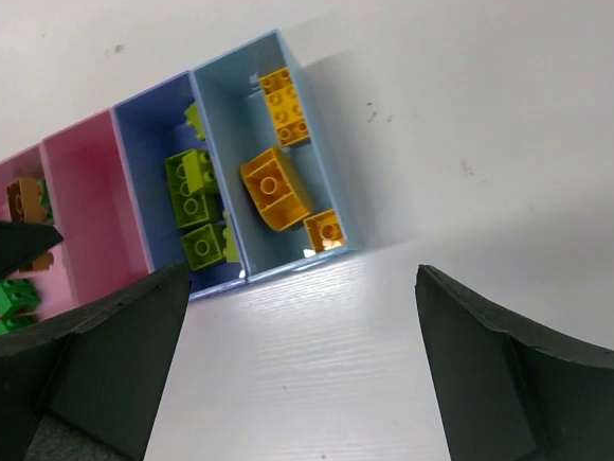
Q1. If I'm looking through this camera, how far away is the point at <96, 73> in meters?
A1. About 0.427 metres.

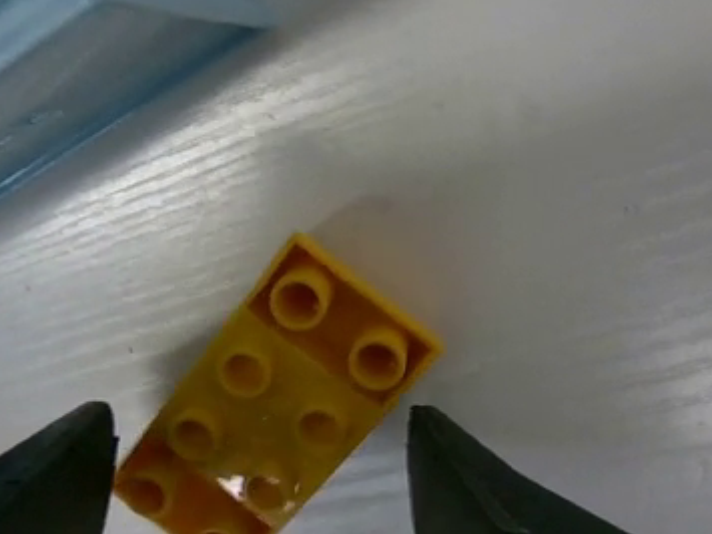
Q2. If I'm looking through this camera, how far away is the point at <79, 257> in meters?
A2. About 0.152 metres.

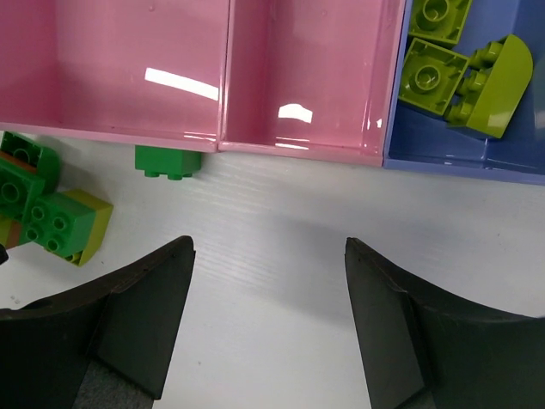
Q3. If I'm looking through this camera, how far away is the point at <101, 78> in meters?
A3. About 0.235 metres.

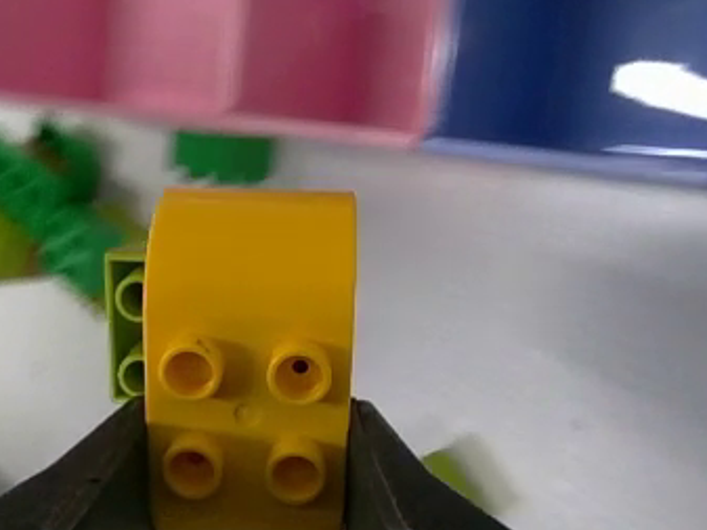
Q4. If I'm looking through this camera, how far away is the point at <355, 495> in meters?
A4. About 0.112 metres.

